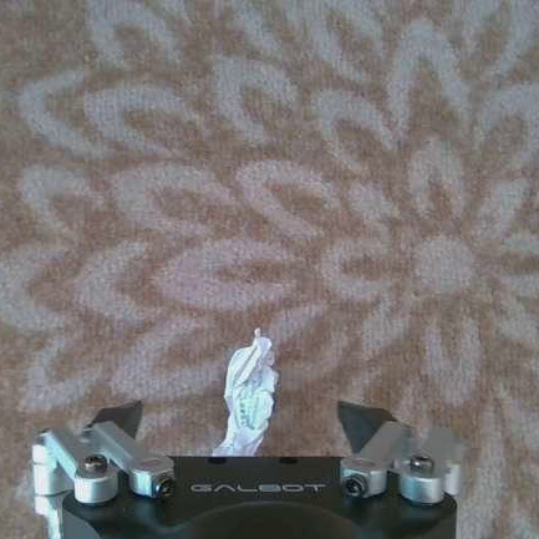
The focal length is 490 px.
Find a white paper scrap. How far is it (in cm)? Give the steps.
Location: (248, 392)
Endpoints: (224, 390), (273, 398)
Size in pixels = sqrt((273 - 224)^2 + (398 - 390)^2) = 50 px
True size: about 2.4 cm
Distance = focal length * true size / size in pixels = 490 * 2.4 / 50 = 23.5 cm
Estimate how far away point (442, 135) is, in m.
0.261
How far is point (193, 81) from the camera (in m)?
0.260
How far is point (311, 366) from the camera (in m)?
0.246
